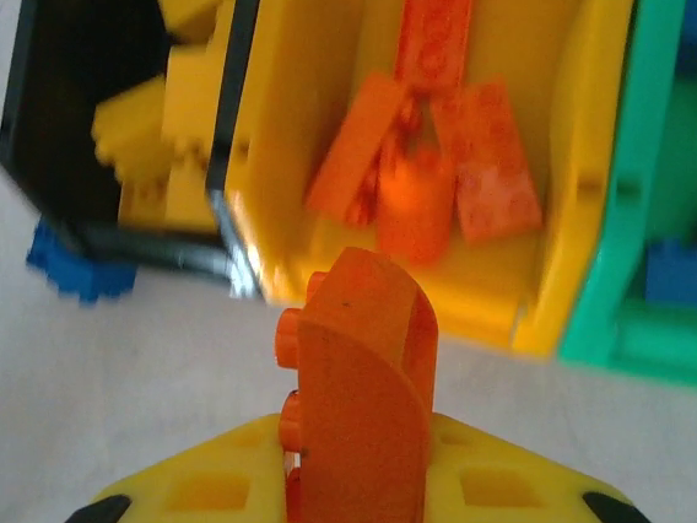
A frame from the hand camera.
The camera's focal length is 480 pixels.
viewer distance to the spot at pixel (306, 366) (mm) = 71
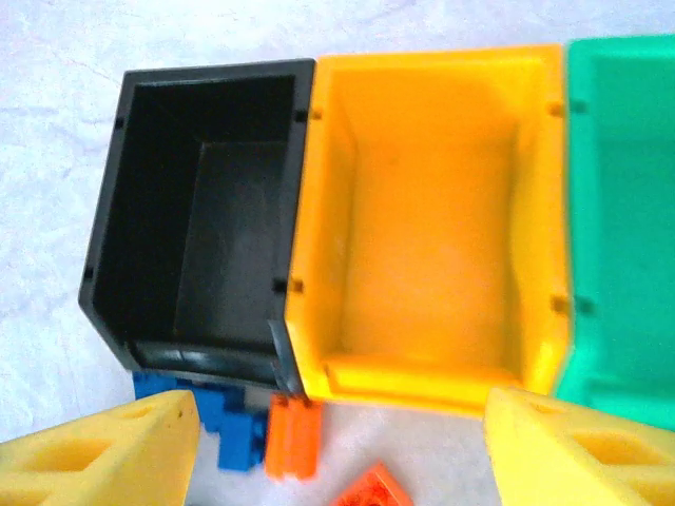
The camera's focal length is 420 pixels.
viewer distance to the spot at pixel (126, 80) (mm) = 246
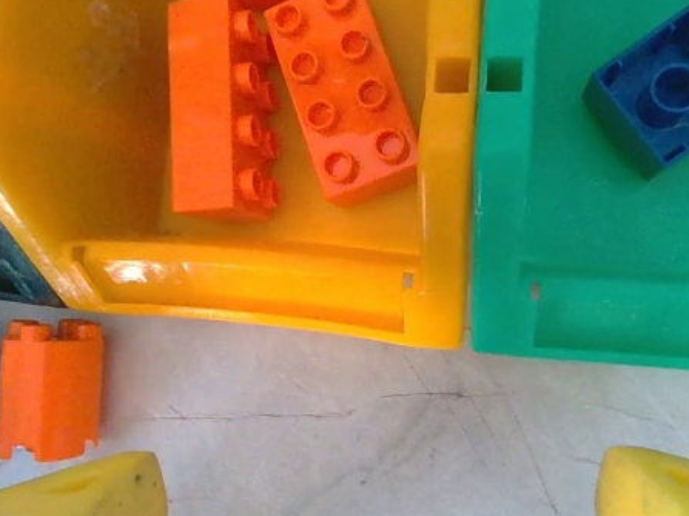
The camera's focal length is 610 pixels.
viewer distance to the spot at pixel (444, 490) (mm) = 188
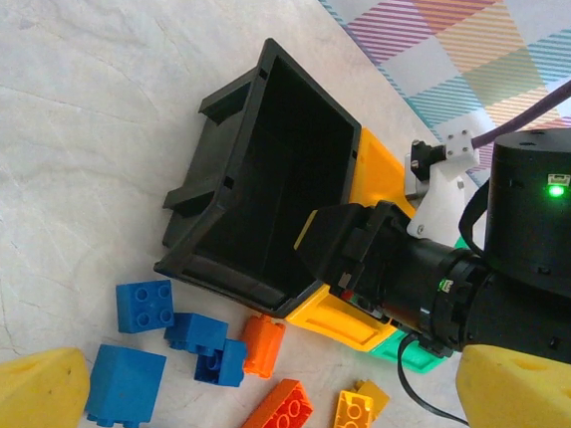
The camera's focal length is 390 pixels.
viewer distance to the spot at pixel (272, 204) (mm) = 367
